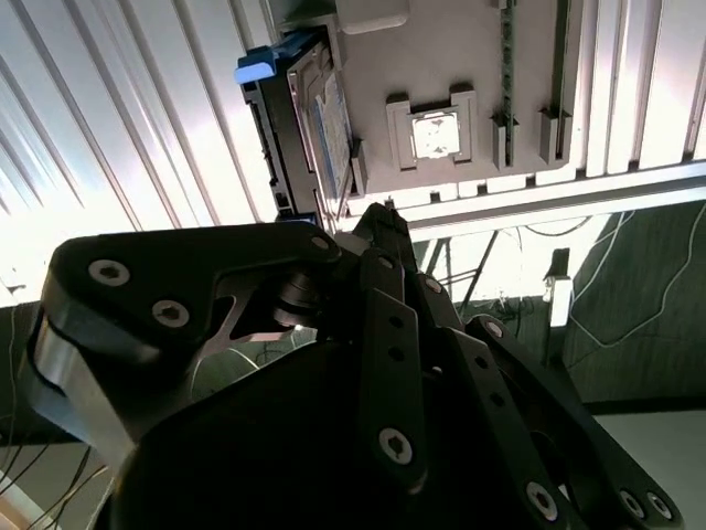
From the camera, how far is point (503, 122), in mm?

It's 322 mm away.

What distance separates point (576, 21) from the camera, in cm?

It's 28.8 cm away.

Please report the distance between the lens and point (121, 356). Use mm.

It's 72 mm away.

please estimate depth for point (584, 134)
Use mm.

I'd estimate 342 mm.

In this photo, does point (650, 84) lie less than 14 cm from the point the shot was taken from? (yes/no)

No.

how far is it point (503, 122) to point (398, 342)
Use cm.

About 28.2 cm apart.

